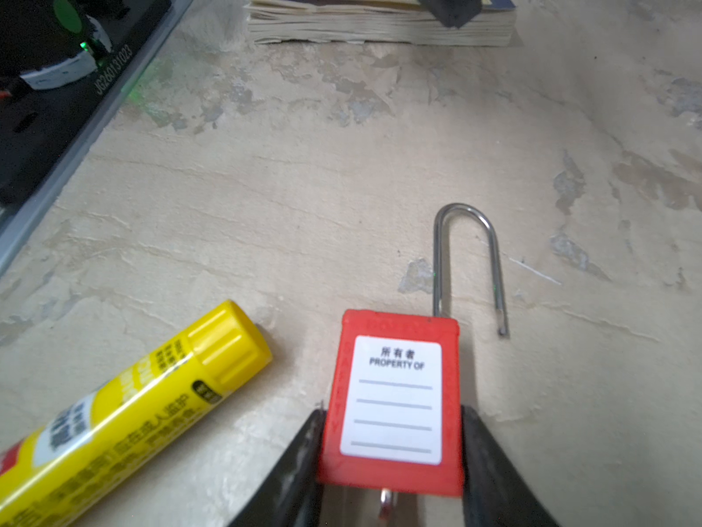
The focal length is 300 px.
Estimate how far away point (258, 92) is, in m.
0.18
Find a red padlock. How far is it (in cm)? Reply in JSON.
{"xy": [394, 401], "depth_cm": 8.4}
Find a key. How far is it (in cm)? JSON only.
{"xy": [387, 499], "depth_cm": 8.2}
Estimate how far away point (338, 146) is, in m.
0.16
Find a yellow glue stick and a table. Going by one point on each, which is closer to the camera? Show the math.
Yellow glue stick: pixel (127, 401), depth ≈ 8.1 cm
Table: pixel (615, 365), depth ≈ 11.0 cm
Comparison: 8.1 < 11.0
Answer: yellow glue stick
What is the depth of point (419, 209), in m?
0.14
